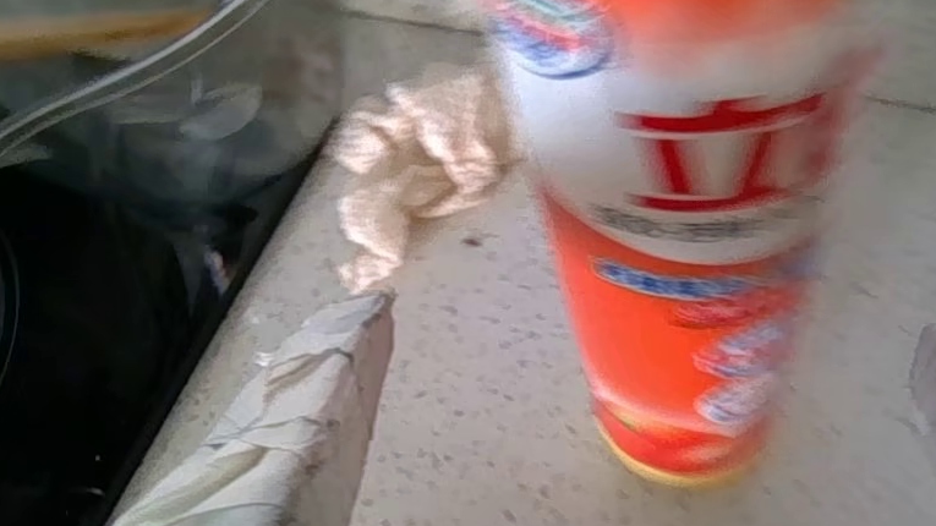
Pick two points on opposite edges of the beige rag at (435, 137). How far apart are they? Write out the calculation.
Physical size ≈ 7.9 cm
Opposite edges: (339, 220), (493, 89)
Apparent size = sqrt((493 - 339)^2 + (220 - 89)^2) = 202 px
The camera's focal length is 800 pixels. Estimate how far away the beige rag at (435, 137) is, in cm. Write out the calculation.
Depth = focal length * physical size / apparent size = 800 * 7.9 / 202 = 31.3 cm
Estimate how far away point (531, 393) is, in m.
0.271
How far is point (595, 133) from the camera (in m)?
0.123
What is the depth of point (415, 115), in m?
0.304
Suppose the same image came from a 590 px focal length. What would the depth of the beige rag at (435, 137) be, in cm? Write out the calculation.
Depth = focal length * physical size / apparent size = 590 * 7.9 / 202 = 23.1 cm
